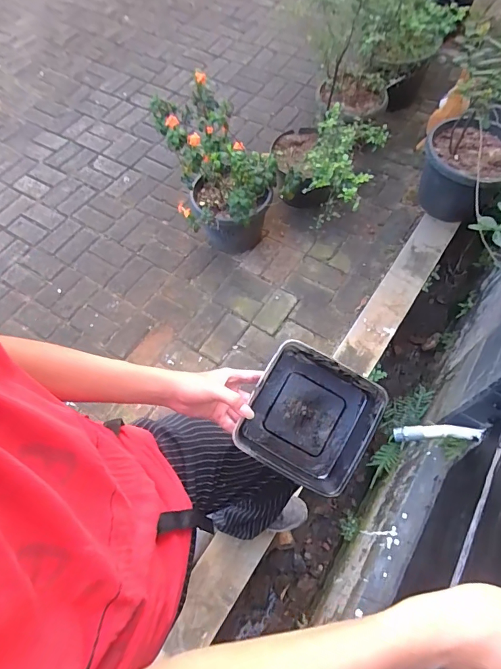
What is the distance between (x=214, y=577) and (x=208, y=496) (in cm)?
57.2

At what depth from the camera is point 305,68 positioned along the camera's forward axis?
2.361 meters

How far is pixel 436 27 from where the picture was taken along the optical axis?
1.120 m

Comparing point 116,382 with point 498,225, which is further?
point 498,225

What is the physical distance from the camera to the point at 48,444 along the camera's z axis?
1.028ft

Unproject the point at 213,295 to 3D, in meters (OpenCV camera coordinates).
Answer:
(-0.155, -0.160, 1.678)

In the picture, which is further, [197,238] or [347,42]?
[197,238]

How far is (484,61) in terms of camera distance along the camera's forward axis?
188.1 centimetres

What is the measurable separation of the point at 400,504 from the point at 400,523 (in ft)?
0.248

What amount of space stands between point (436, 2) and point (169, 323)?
4.332ft

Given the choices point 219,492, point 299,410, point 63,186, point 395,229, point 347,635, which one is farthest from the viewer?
point 63,186

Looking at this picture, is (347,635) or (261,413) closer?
(347,635)

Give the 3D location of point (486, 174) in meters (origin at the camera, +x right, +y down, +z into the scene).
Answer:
(0.829, -0.561, 1.410)

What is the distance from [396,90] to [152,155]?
1404 millimetres

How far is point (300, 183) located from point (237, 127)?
0.984 meters

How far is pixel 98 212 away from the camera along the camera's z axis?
191.2cm

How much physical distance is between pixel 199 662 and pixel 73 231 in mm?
1879

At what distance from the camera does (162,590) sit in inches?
18.00

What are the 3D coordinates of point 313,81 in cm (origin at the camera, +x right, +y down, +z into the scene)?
(37.8, -150.5, 239.5)

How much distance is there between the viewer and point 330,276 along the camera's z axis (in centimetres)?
172.9

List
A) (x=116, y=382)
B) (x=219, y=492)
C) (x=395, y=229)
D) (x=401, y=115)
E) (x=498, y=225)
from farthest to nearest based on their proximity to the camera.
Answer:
(x=401, y=115), (x=395, y=229), (x=498, y=225), (x=219, y=492), (x=116, y=382)

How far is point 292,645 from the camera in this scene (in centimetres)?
30.6

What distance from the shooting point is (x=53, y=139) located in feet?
7.009
